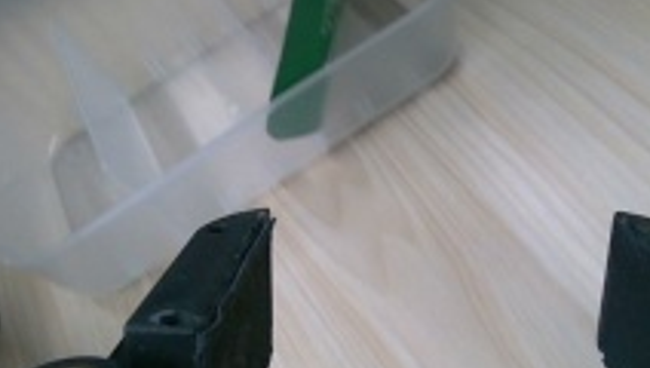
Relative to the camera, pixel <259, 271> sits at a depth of 9.3 centimeters.
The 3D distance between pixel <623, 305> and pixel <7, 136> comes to 34.2 centimeters.
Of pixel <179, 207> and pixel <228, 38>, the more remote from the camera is pixel <228, 38>.
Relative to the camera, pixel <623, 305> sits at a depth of 9.1 centimeters.
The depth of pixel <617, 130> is 26.5 centimeters.
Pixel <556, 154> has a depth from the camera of 26.9 centimeters.
